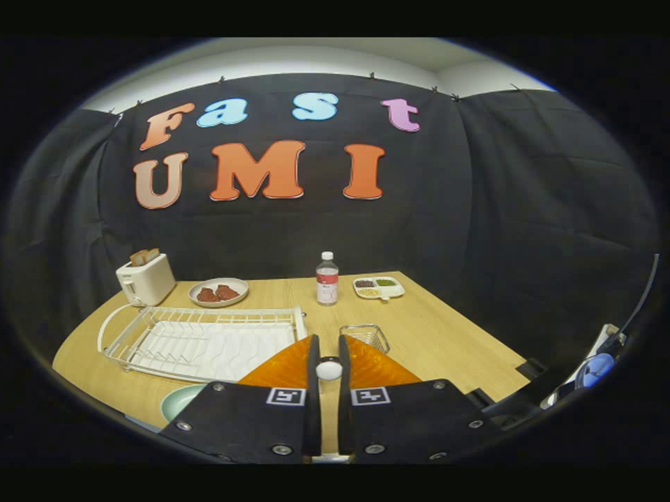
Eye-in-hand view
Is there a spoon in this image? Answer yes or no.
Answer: no
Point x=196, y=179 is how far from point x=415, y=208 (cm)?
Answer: 89.9cm
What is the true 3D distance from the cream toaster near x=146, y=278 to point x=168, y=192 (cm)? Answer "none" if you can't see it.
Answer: 43.8cm
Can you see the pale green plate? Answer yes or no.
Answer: yes
